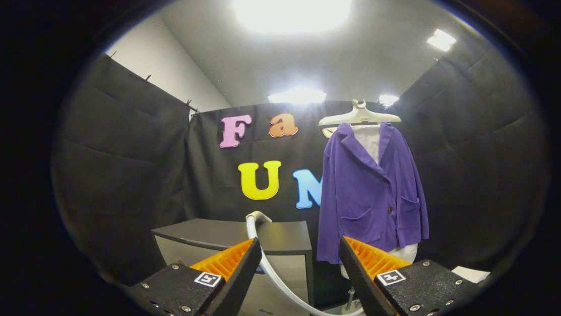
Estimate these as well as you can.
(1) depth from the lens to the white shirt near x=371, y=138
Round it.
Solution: 57 cm.
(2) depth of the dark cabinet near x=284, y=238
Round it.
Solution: 41 cm.
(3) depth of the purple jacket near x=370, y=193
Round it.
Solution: 49 cm.
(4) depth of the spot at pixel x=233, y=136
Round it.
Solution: 130 cm.
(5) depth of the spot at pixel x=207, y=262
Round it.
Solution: 9 cm.
